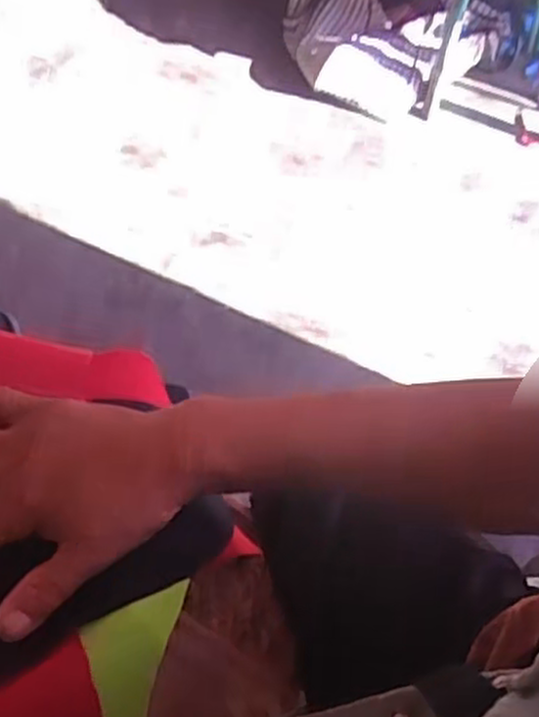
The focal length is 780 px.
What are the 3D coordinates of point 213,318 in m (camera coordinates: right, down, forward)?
(-0.107, -0.065, 1.519)

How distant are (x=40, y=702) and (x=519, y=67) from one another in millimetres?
1813

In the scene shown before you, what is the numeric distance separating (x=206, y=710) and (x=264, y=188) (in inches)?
52.54

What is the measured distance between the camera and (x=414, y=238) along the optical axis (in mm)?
1628

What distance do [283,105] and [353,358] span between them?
71.3 cm

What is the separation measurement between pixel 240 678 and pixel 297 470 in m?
0.292

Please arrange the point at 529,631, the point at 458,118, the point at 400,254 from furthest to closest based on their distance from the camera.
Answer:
the point at 458,118 > the point at 400,254 > the point at 529,631

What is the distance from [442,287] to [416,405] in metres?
1.188

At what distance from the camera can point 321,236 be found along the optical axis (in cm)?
164.8

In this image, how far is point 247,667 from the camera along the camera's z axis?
0.588m

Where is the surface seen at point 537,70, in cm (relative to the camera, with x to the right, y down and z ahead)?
(58.3, -60.6, 183.1)

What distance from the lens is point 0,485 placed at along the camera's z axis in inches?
14.20

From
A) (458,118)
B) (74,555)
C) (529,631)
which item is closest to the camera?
(74,555)

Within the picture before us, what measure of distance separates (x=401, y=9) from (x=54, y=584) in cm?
177.3

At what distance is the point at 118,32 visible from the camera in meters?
2.073

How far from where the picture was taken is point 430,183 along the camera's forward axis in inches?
66.91

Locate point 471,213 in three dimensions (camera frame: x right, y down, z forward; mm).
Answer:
(411, -281, 1656)

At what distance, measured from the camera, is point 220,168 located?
1757mm

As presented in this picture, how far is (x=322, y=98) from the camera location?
181.7cm

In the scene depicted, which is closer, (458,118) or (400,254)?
(400,254)

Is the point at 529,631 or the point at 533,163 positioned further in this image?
the point at 533,163

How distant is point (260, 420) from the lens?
374 mm
